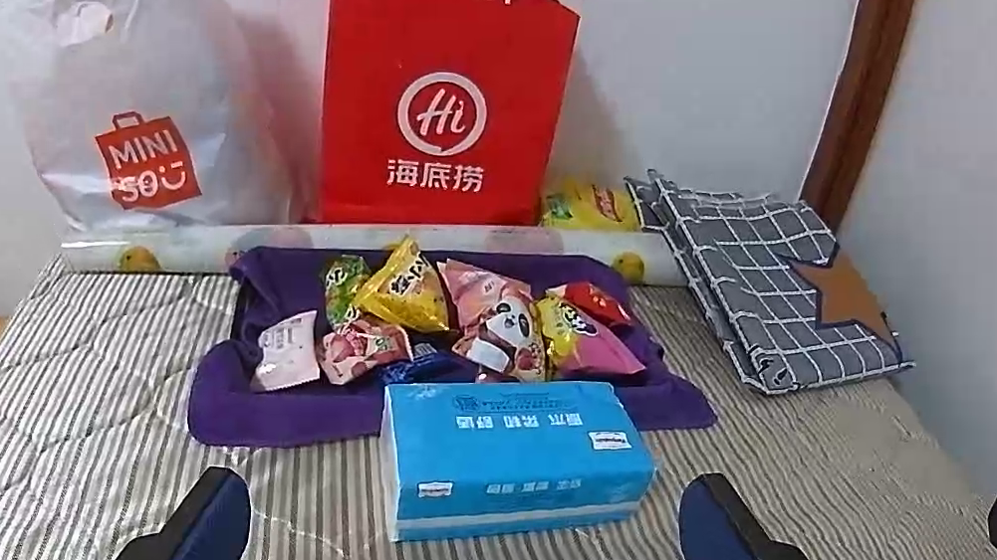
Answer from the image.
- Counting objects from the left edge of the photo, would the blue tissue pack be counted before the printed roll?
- No.
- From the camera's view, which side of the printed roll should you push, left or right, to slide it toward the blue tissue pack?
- Left.
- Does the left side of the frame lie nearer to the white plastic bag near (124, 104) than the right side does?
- Yes.
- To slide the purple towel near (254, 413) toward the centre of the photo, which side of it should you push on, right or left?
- Left.
